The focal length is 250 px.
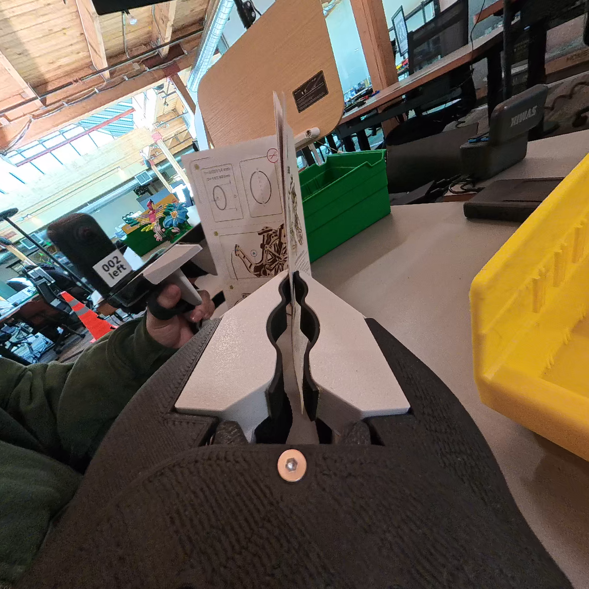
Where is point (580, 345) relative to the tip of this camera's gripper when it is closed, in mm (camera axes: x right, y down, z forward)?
(184, 46, 5)

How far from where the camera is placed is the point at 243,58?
518mm

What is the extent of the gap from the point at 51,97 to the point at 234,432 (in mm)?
6845

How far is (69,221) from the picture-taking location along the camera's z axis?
0.834 feet

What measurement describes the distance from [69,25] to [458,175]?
5841 millimetres

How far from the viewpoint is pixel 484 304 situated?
112 millimetres

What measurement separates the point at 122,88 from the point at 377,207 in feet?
22.131

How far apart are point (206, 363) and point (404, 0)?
767.0cm

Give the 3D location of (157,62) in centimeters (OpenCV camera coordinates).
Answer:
(-273.1, -461.1, 491.6)

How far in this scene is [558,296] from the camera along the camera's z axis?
14.5 centimetres

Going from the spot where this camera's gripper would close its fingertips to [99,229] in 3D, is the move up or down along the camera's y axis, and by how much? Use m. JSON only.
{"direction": "up", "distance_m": 0.060}

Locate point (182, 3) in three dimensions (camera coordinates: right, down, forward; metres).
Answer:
(-1.884, -4.904, 4.165)

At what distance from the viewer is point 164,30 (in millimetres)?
4281

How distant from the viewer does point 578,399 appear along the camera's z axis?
105 millimetres

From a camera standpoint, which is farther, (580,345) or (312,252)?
(312,252)

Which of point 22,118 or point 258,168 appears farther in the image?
point 22,118

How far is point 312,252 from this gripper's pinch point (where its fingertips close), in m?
0.274

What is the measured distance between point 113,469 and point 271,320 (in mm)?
59

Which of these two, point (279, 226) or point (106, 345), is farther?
point (106, 345)

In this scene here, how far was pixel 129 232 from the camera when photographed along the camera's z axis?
3.336 ft

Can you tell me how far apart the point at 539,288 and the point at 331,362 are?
132 mm

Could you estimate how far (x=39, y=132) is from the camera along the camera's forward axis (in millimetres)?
4353

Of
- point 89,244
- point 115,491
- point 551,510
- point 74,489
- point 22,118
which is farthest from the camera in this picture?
point 22,118

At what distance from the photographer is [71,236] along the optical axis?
25.5 cm

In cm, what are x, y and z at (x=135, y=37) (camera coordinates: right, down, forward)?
(-280.2, -453.1, 435.3)

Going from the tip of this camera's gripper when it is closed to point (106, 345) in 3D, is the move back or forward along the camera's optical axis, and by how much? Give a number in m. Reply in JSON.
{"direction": "forward", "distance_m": 0.164}

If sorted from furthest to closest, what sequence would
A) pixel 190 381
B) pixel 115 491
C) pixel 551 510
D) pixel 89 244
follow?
pixel 89 244 > pixel 551 510 > pixel 190 381 > pixel 115 491
